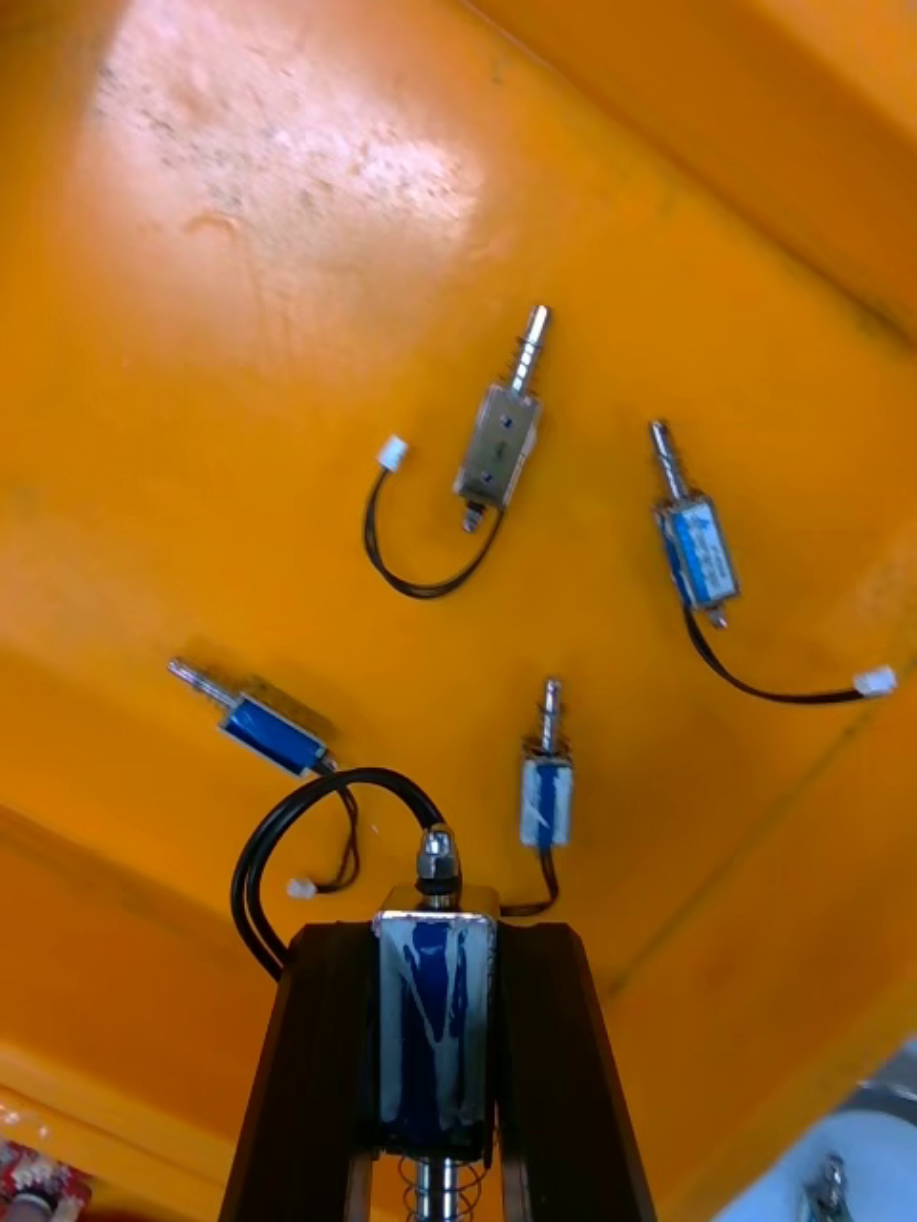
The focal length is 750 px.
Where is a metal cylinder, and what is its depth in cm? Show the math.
Pixel: (524, 367)
Edge pixels: (515, 392), (542, 307)
Apparent size = √((542 - 515)² + (392 - 307)²) = 89 px
Real size ≈ 2.2 cm
Depth = focal length · real size / apparent size = 750 · 2.2 / 89 = 18.5 cm
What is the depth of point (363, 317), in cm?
20.0
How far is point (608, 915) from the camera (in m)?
0.256
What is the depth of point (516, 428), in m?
0.195
